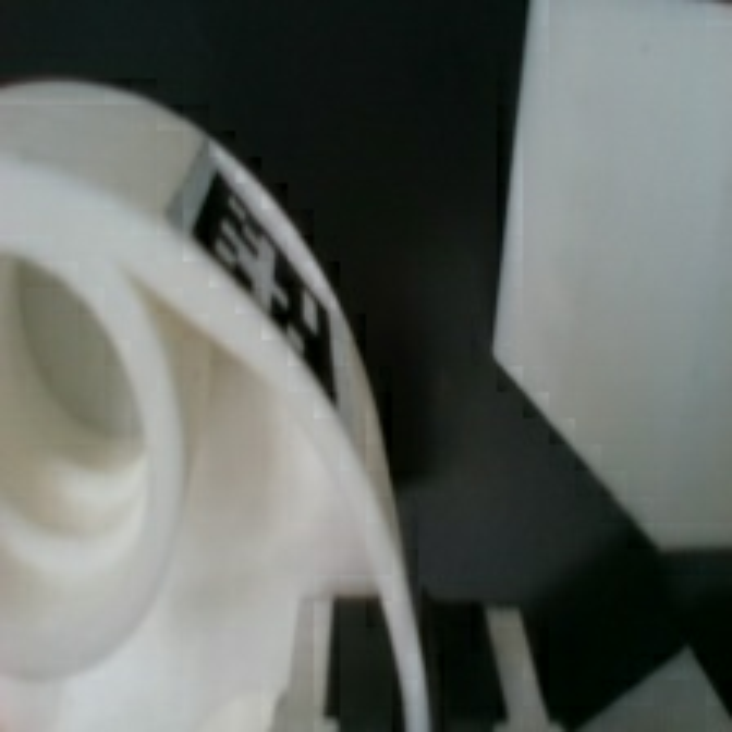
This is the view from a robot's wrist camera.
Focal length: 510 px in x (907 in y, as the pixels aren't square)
Operator: Estimate the distance from the camera to pixel x=393, y=132.
Robot: About 8.2 cm
Operator: For my depth test, please say which of pixel x=560, y=370 and pixel x=625, y=638 is the farther object.
Robot: Pixel x=625, y=638
Operator: Tell me if pixel x=370, y=132 is beyond 4.9 cm from the camera. (yes/no)
Robot: Yes
Operator: Distance to pixel x=439, y=560 exceeds distance to pixel x=429, y=93 by how much?
Robot: About 2.1 cm
Operator: Depth estimate for pixel x=400, y=204, please.
Robot: About 8.5 cm
Operator: how far is pixel x=393, y=132 from pixel x=429, y=93 in real life
Robot: About 0.7 cm
